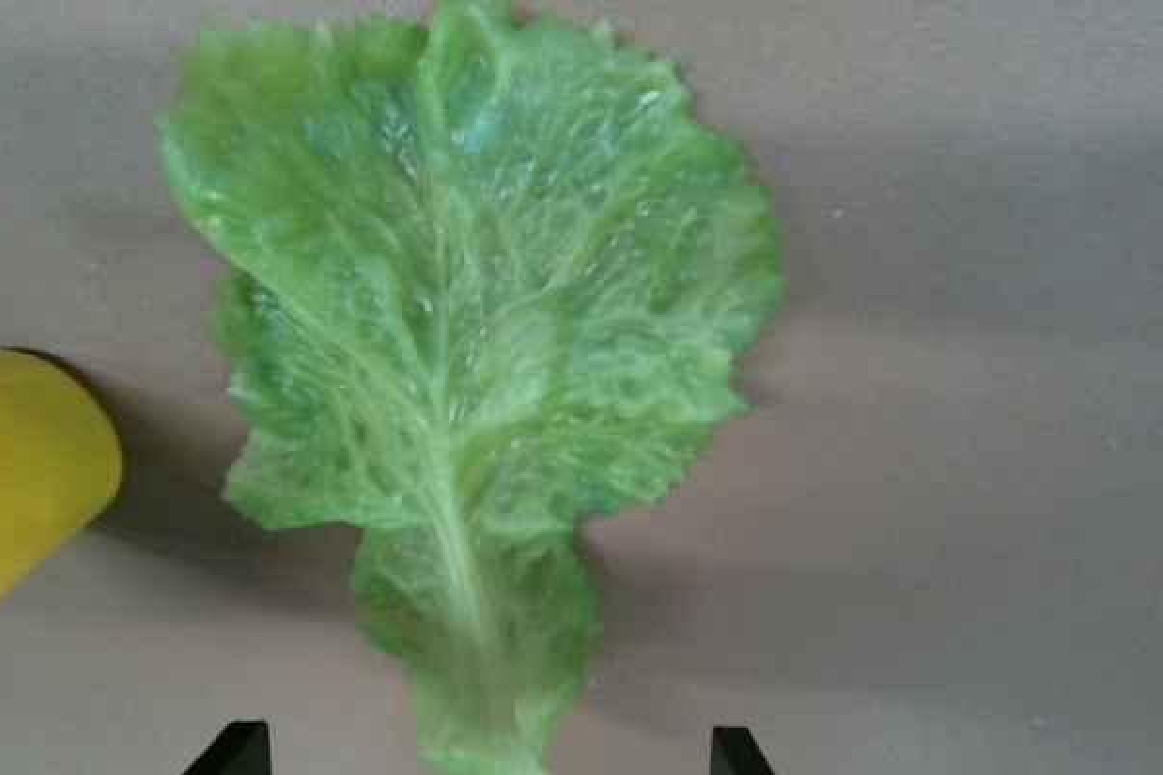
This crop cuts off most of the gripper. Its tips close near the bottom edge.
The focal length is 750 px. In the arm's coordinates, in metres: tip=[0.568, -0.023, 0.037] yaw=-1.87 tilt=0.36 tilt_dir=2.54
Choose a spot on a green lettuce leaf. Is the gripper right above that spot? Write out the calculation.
Green lettuce leaf: at (466, 410)
Spot straight below the gripper: (497, 740)
Offset right in the image: about -0.005 m
Offset up in the image: about 0.072 m
Image right, in the arm's axes = (cos(yaw), sin(yaw)) = (cos(-1.87), sin(-1.87)) = (-0.295, -0.956)
Image up, in the arm's axes = (-sin(yaw), cos(yaw)) = (0.956, -0.295)
Move = offset right * image right + offset up * image up = -0.005 * (-0.295, -0.956) + 0.072 * (0.956, -0.295) = (0.070, -0.016) m
Goal = tip + move = (0.568, -0.023) + (0.070, -0.016) = (0.638, -0.039) m
Length of the move = sqrt(0.070^2 + (-0.016)^2) = 0.072 m
Lined up (within 0.02 m)? 0.072 >= 0.02, so no
